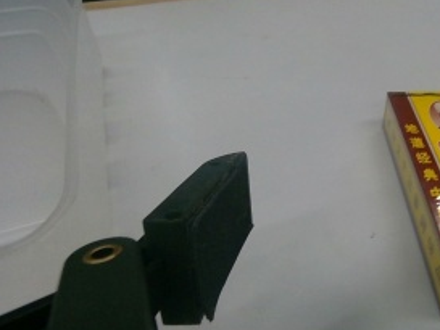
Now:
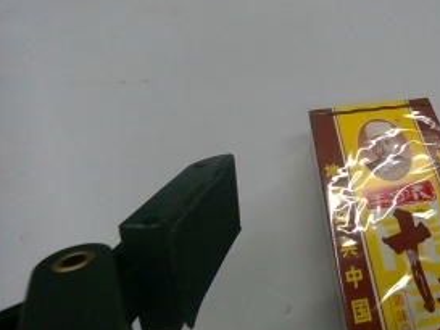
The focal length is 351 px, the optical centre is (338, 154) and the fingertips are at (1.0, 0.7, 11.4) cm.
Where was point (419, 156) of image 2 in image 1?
out of view
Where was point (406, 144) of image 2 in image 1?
out of view
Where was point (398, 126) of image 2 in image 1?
out of view
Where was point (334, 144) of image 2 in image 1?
[410, 113]
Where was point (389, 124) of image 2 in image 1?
out of view
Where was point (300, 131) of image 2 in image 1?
[374, 116]
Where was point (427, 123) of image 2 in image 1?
out of view
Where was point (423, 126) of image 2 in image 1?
out of view
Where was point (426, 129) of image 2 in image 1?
out of view
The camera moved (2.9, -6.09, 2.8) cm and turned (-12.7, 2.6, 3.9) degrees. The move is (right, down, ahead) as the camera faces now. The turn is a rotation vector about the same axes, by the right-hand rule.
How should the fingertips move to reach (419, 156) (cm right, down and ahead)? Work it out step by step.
In image 1: out of view, so can't triangulate
Estimated depth ≈ 14.9 cm
Right of the camera = (x − centre x) × depth ÷ focal length = (419 − 338) × 14.9 ÷ 351 = 3.4 cm
Down from the camera = (y − centre y) × depth ÷ focal length = (156 − 154) × 14.9 ÷ 351 = 0.1 cm
From the fingertips = (right, down, depth) − fingertips = (3.4, 0.1, 14.9) − (1.0, 0.7, 11.4) = (2.4, -0.6, 3.5) cm
Is that point where the fingertips would close? no
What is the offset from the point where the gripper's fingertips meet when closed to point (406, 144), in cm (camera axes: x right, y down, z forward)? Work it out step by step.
In image 1: out of view, so can't triangulate
Estimated depth ≈ 15.3 cm
Right of the camera = (x − centre x) × depth ÷ focal length = (406 − 338) × 15.3 ÷ 351 = 3.0 cm
Down from the camera = (y − centre y) × depth ÷ focal length = (144 − 154) × 15.3 ÷ 351 = -0.4 cm
From the fingertips = (right, down, depth) − fingertips = (3.0, -0.4, 15.3) − (1.0, 0.7, 11.4) = (2.0, -1.1, 3.9) cm
Is that point where the fingertips would close? no
